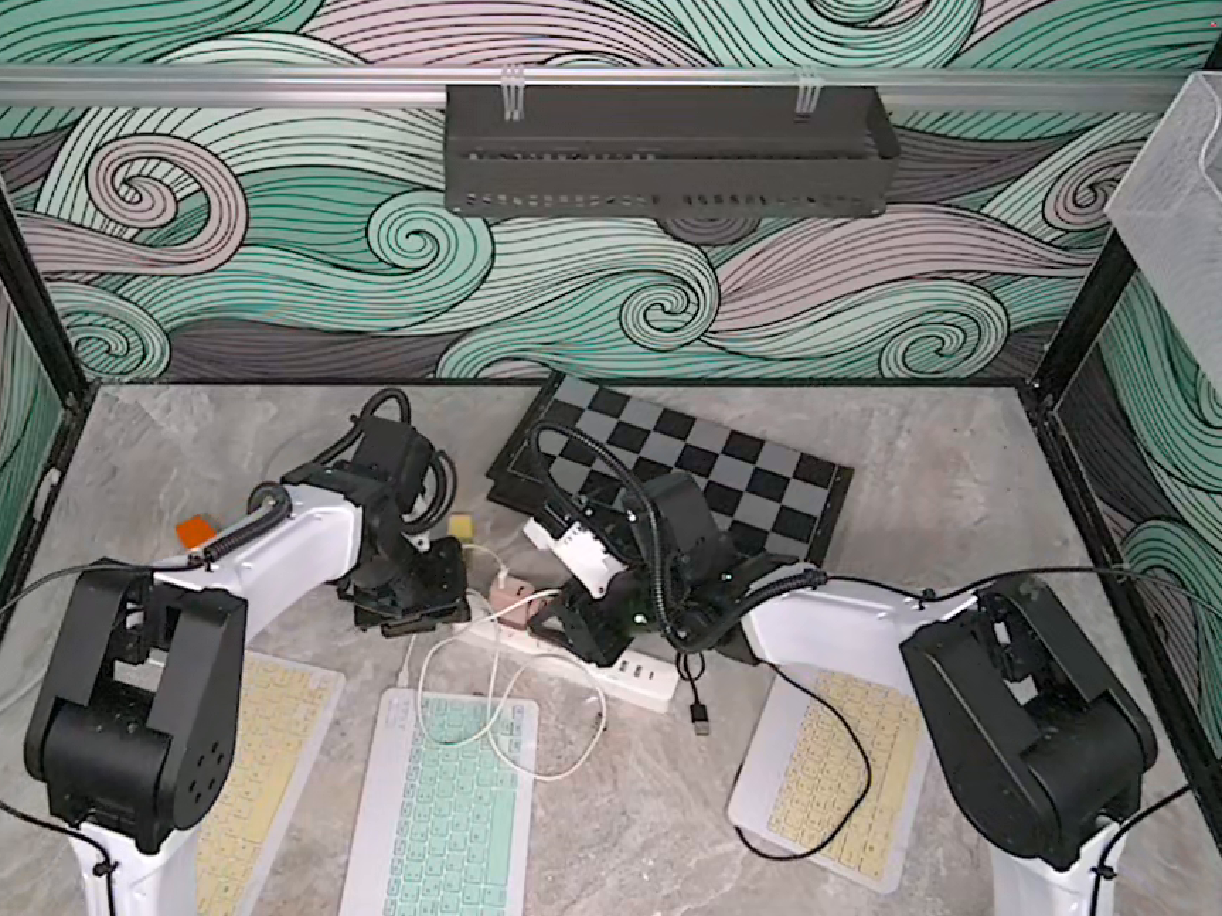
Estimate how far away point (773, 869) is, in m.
0.87
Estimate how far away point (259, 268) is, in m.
1.16
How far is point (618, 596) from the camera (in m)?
0.87
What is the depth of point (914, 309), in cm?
121.2
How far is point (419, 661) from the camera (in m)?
0.98
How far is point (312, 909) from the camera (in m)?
0.85
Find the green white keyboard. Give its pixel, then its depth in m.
(442, 877), 0.865 m
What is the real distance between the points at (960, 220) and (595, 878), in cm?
78.4
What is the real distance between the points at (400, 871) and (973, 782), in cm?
49.8
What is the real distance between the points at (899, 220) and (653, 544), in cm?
55.0
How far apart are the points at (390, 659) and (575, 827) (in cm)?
24.2
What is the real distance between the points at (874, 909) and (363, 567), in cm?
51.2
